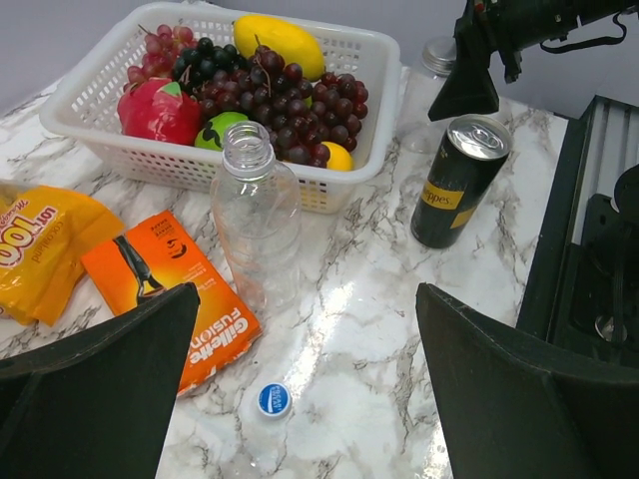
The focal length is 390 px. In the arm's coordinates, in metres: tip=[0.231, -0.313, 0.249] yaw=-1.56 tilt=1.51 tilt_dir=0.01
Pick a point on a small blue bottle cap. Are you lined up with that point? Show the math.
Small blue bottle cap: pixel (274, 399)
Spot straight below the gripper: (308, 424)
Error right in the picture ≈ -0.030 m
Error up in the picture ≈ 0.016 m
Picture right, in the arm's axes = (cos(yaw), sin(yaw)) = (cos(-1.56), sin(-1.56)) = (0.011, -1.000)
Picture up, in the arm's axes = (-sin(yaw), cos(yaw)) = (1.000, 0.011)
Move = error right × picture right + error up × picture up = -0.030 × (0.011, -1.000) + 0.016 × (1.000, 0.011) = (0.016, 0.030) m
Goal = tip + move = (0.231, -0.313) + (0.016, 0.030) = (0.247, -0.283) m
Distance to move = √(0.016² + 0.030²) = 0.034 m
Lined up (within 0.02 m)? 0.034 ≥ 0.02, so no
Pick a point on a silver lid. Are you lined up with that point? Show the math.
Silver lid: pixel (477, 135)
Spot straight below the gripper: (308, 424)
Error right in the picture ≈ 0.140 m
Error up in the picture ≈ 0.197 m
Picture right, in the arm's axes = (cos(yaw), sin(yaw)) = (cos(-1.56), sin(-1.56)) = (0.011, -1.000)
Picture up, in the arm's axes = (-sin(yaw), cos(yaw)) = (1.000, 0.011)
Move = error right × picture right + error up × picture up = 0.140 × (0.011, -1.000) + 0.197 × (1.000, 0.011) = (0.199, -0.138) m
Goal = tip + move = (0.231, -0.313) + (0.199, -0.138) = (0.430, -0.451) m
Distance to move = √(0.199² + (-0.138)²) = 0.242 m
Lined up (within 0.02 m)? 0.242 ≥ 0.02, so no
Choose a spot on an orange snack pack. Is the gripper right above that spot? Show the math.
Orange snack pack: pixel (50, 225)
Spot straight below the gripper: (308, 424)
Error right in the picture ≈ -0.243 m
Error up in the picture ≈ 0.155 m
Picture right, in the arm's axes = (cos(yaw), sin(yaw)) = (cos(-1.56), sin(-1.56)) = (0.011, -1.000)
Picture up, in the arm's axes = (-sin(yaw), cos(yaw)) = (1.000, 0.011)
Move = error right × picture right + error up × picture up = -0.243 × (0.011, -1.000) + 0.155 × (1.000, 0.011) = (0.152, 0.245) m
Goal = tip + move = (0.231, -0.313) + (0.152, 0.245) = (0.383, -0.068) m
Distance to move = √(0.152² + 0.245²) = 0.288 m
Lined up (within 0.02 m)? 0.288 ≥ 0.02, so no
